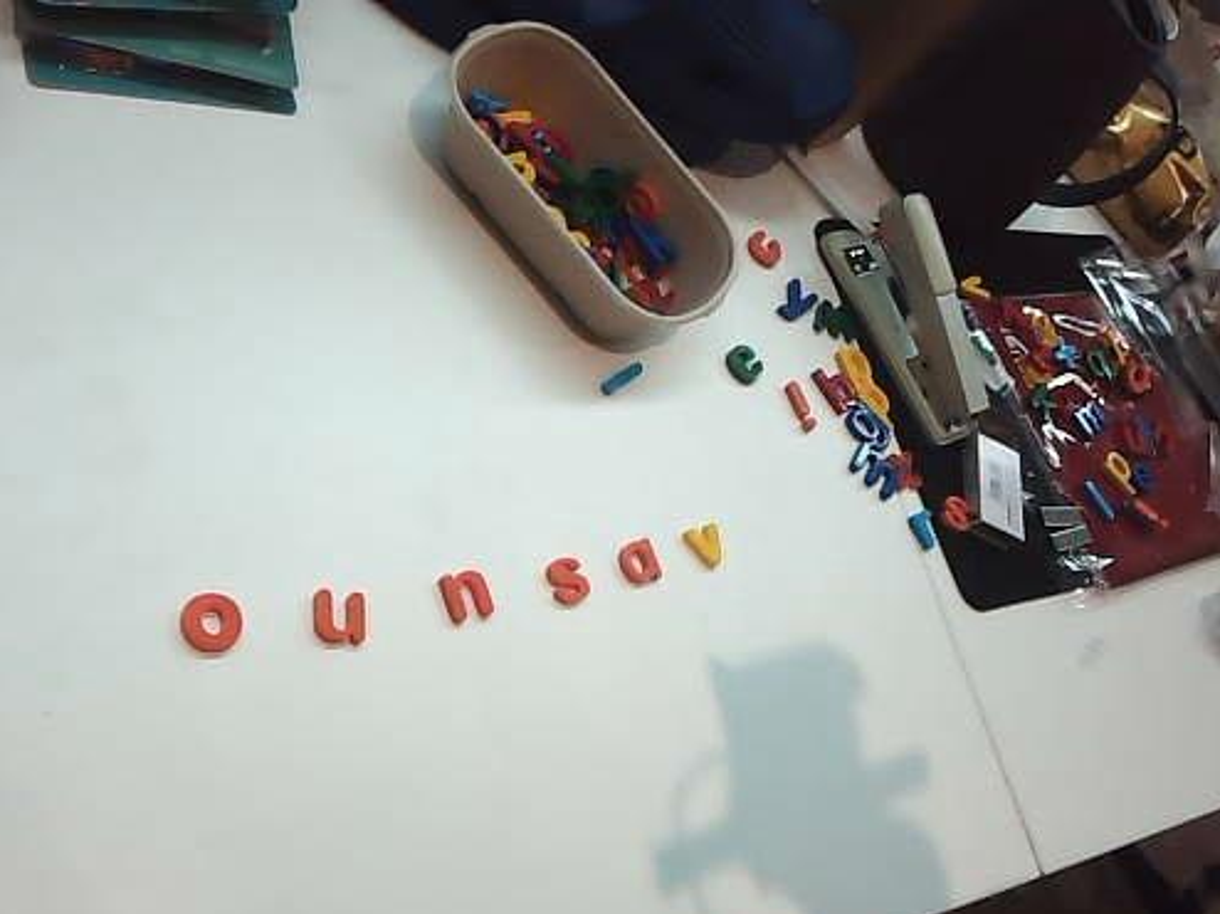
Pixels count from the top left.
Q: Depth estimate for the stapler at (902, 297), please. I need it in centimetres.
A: 75.3 centimetres
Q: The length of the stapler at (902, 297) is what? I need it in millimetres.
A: 134 millimetres
